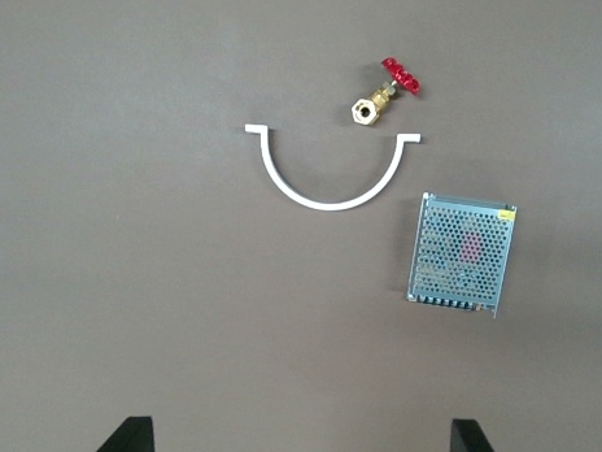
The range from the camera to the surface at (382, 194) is 59.2 cm.
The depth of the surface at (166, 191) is 62.3 cm.
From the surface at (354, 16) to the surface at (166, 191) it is 29.9 cm.
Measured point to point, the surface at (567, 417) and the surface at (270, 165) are 48.1 cm apart.
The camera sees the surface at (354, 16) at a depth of 57.3 cm.
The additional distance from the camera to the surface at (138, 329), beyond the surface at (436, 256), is 8.7 cm.
